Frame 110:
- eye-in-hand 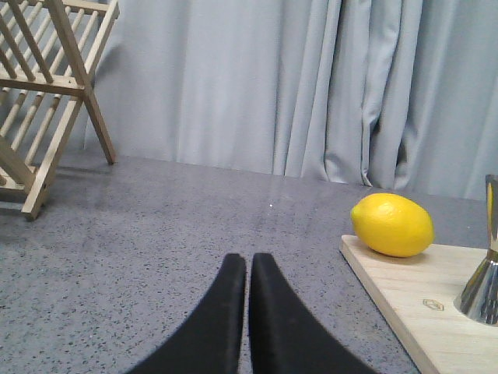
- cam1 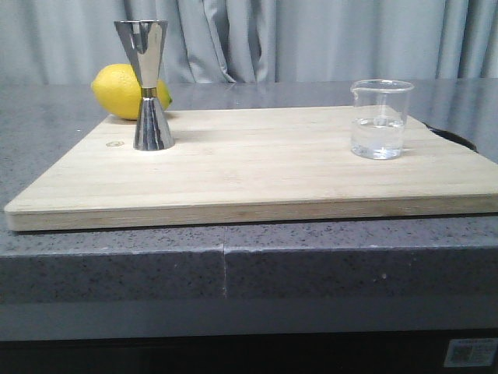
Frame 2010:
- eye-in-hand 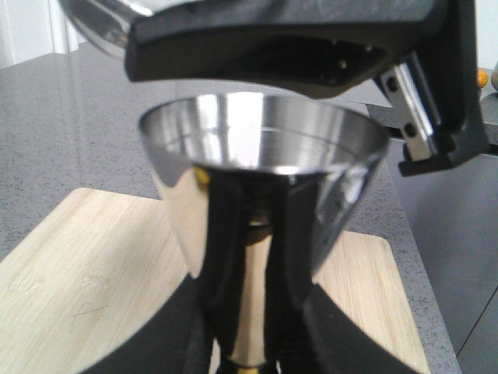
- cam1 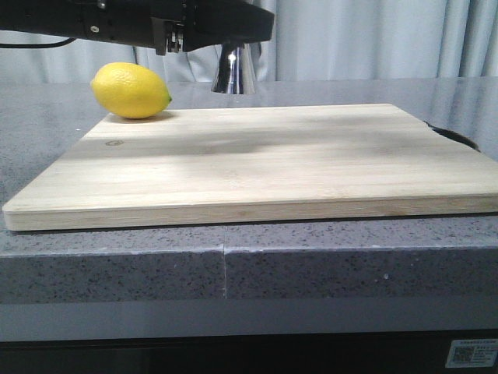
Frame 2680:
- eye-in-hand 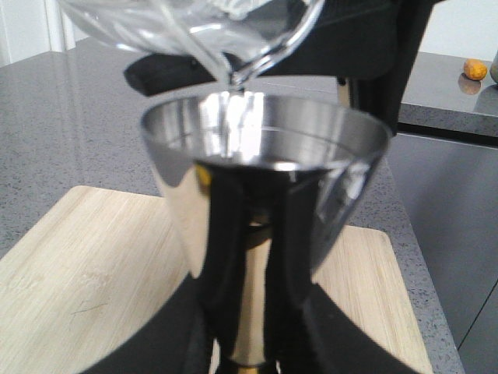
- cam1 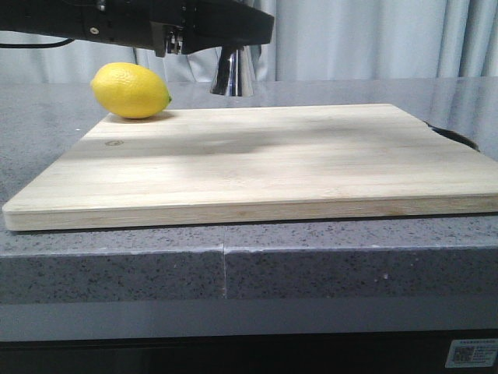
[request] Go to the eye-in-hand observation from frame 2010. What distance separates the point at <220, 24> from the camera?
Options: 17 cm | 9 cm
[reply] 9 cm
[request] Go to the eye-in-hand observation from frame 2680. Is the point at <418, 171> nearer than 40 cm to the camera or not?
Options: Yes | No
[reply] No
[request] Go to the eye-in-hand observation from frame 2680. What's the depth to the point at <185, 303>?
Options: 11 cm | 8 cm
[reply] 8 cm
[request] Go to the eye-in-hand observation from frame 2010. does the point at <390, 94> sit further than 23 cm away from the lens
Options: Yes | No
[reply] No
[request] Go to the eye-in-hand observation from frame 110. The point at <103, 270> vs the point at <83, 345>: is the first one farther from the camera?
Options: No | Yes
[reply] Yes
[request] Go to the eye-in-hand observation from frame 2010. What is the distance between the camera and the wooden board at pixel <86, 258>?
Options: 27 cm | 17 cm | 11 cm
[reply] 27 cm
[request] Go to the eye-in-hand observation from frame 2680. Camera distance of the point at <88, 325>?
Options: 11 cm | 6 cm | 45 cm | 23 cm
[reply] 23 cm
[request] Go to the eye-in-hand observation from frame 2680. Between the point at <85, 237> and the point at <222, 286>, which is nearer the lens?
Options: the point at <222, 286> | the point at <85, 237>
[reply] the point at <222, 286>
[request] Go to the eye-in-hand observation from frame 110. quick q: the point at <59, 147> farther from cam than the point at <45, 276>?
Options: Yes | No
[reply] Yes
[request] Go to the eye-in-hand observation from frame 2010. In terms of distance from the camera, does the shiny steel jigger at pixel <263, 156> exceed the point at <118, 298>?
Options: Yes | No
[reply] No
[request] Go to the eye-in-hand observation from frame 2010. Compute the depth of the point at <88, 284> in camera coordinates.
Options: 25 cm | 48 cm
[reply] 25 cm
